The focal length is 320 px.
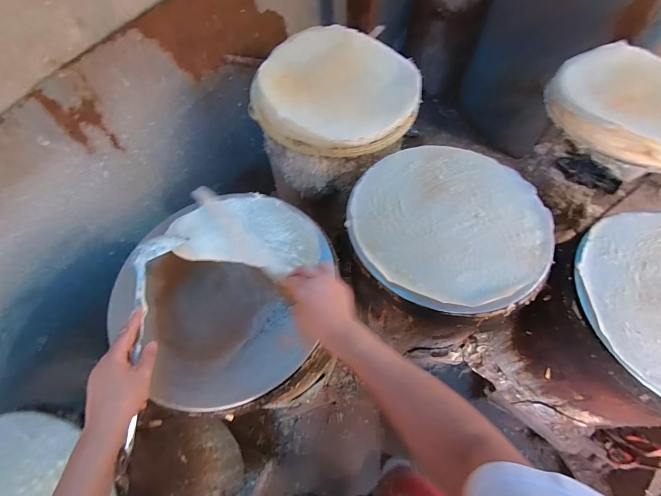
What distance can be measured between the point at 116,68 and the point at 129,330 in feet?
1.976

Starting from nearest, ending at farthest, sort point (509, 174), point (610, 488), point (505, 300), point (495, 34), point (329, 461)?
point (505, 300)
point (509, 174)
point (610, 488)
point (329, 461)
point (495, 34)

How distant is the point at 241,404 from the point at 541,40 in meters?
1.932

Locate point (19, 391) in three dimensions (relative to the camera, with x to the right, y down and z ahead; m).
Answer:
(-0.668, 0.309, 0.705)

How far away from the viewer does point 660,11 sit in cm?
119.8

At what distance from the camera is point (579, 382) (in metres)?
0.616

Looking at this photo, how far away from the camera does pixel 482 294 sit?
53.0 cm

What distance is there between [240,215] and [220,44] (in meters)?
0.555

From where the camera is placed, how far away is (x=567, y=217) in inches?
37.51

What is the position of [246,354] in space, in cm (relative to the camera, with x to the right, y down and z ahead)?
(-12.8, 16.2, 49.5)

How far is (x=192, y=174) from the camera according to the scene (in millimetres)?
984

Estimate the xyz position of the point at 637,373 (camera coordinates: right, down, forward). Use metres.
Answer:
(0.478, 0.195, 0.497)

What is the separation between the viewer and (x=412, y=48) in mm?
1858

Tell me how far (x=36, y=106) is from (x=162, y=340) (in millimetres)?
505

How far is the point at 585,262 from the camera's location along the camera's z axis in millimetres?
588

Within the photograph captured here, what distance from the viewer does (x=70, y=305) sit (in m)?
0.772

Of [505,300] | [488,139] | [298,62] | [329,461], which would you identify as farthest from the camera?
[488,139]

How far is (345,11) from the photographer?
1311mm

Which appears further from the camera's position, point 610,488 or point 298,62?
point 610,488

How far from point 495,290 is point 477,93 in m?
1.756

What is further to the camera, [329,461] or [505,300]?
[329,461]

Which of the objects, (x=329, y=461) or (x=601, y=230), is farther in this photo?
(x=329, y=461)
